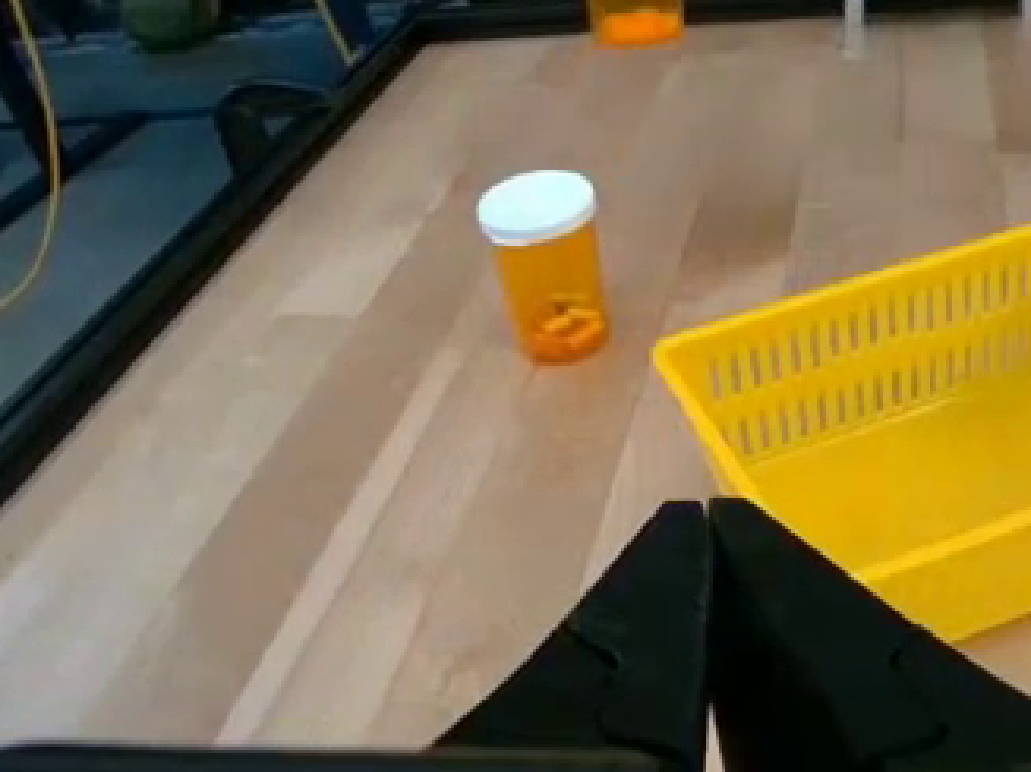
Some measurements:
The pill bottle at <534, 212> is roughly 0.037 m across.
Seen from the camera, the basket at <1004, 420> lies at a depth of 0.342 m.
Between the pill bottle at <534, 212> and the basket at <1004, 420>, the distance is 0.180 m.
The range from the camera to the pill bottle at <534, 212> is 0.378 m.
